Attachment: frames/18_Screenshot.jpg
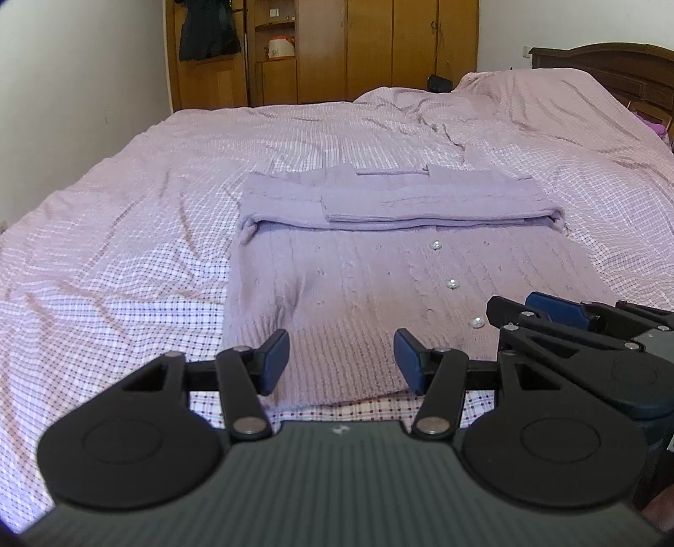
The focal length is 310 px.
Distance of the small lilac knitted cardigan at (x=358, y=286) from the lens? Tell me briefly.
Maybe 0.30 metres.
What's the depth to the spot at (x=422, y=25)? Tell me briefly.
Roughly 2.20 metres.
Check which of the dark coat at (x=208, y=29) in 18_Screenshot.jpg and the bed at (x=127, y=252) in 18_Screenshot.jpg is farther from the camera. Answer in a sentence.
The dark coat is the farther one.
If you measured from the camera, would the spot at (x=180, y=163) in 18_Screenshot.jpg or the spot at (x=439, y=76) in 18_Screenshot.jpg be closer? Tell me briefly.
The spot at (x=180, y=163) in 18_Screenshot.jpg.
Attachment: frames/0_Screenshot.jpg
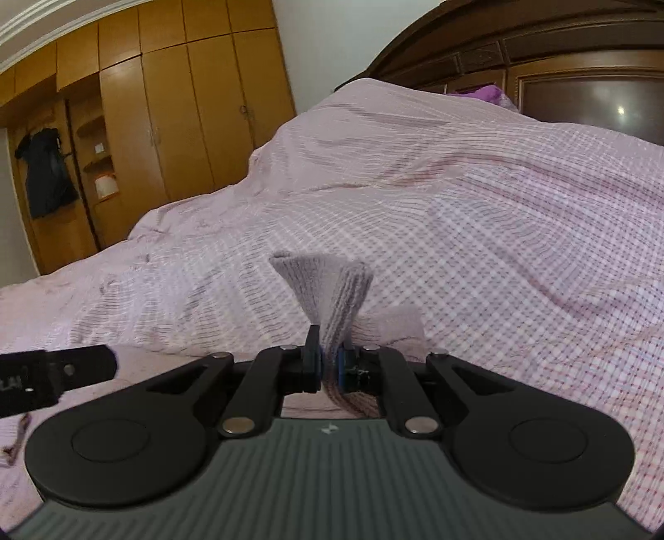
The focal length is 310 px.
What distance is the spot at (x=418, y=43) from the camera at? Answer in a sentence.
I'd estimate 1.03 metres.
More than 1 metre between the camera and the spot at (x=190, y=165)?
Yes.
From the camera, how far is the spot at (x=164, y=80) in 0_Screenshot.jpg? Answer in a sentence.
It's roughly 2.05 metres from the lens.
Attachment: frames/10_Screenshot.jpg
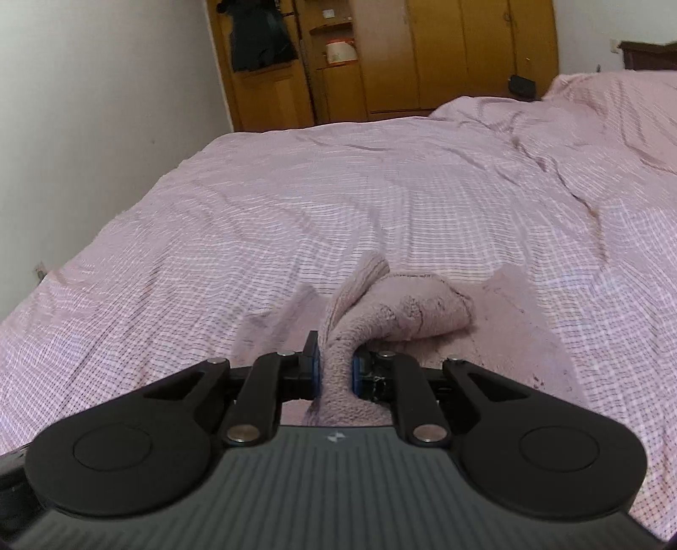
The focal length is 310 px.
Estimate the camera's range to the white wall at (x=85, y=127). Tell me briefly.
Approximately 1.39 metres.
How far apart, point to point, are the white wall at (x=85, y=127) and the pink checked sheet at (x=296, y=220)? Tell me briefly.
Roughly 1.94 metres.
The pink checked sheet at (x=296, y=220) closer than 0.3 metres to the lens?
No.
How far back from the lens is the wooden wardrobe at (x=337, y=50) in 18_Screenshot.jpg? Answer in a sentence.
It's 2.30 metres away.
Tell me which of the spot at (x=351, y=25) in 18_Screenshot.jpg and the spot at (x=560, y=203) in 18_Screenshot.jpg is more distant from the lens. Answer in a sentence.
The farther one is the spot at (x=351, y=25) in 18_Screenshot.jpg.
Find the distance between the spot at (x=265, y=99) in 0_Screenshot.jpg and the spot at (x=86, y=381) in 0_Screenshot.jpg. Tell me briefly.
2.81 metres
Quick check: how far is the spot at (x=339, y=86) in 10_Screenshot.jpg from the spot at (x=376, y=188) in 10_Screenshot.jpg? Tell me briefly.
2.27 metres
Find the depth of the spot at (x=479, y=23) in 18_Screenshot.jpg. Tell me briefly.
Estimated at 2.17 metres.
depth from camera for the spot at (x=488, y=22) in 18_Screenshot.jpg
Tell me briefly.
2.04 metres from the camera.
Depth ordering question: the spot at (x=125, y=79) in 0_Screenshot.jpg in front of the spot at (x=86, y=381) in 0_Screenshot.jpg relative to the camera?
No.
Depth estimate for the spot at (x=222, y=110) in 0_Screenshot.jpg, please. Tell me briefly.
2.35 metres.
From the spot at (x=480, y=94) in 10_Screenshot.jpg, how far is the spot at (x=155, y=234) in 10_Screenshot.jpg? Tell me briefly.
Looks like 2.50 metres.
